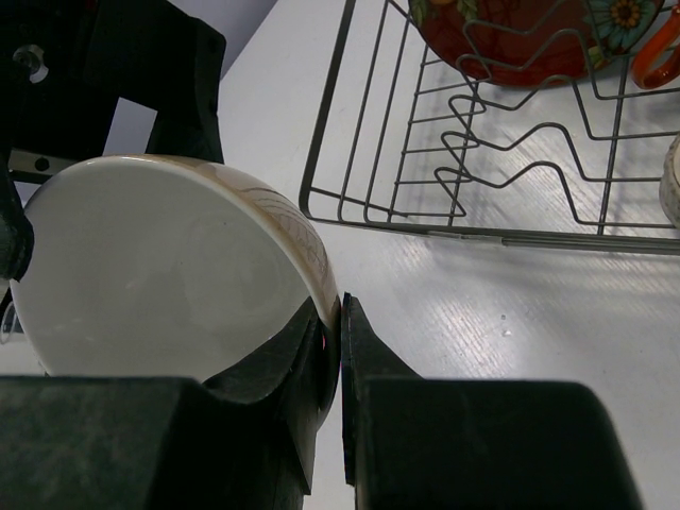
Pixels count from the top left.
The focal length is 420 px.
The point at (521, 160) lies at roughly 13.3 inches from the camera.
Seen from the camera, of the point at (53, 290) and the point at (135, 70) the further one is the point at (135, 70).
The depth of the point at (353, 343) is 3.8 inches.
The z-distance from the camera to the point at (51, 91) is 7.1 inches.
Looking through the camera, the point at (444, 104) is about 15.7 inches away.
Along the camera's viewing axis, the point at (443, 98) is 15.8 inches out.
